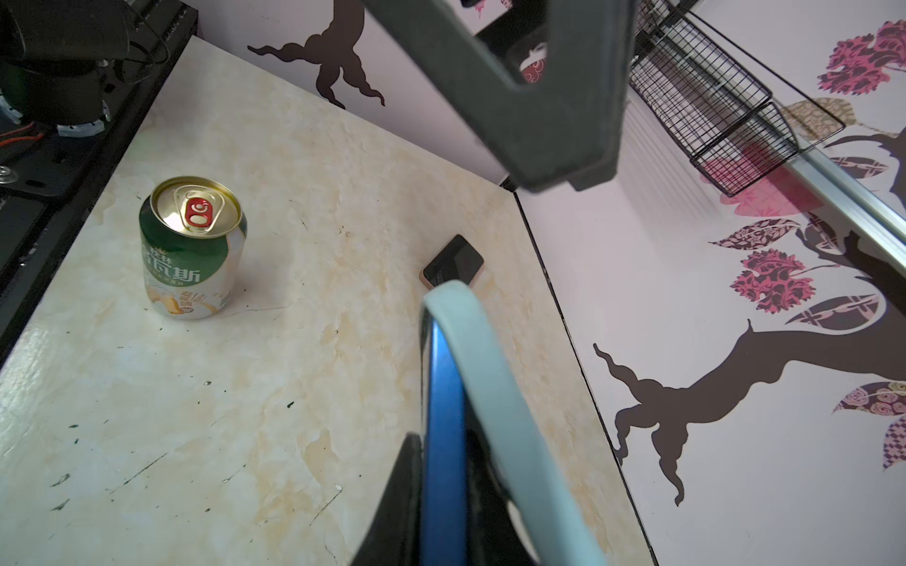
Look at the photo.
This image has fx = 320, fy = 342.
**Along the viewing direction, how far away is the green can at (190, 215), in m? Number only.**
0.227

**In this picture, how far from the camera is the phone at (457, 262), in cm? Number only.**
55.3

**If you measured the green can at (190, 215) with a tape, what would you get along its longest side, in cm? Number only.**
11.7

